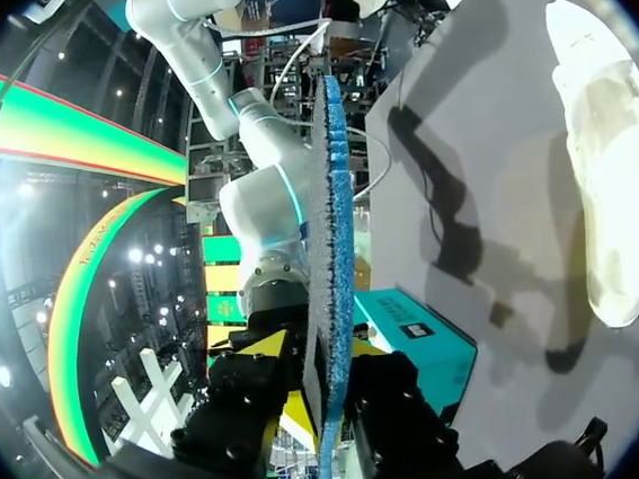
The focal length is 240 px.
Which of these two is further from the camera: pixel (152,198), pixel (436,94)? Answer: pixel (152,198)
Who is nearer to the camera, pixel (498,167) or pixel (485,223)? Answer: pixel (498,167)
Depth-wise, how much farther is pixel (160,333) than pixel (153,352), in feet? Number only. Answer: 2.7
How much distance separates the camera from pixel (127,166), in feet? Number only. Answer: 11.0
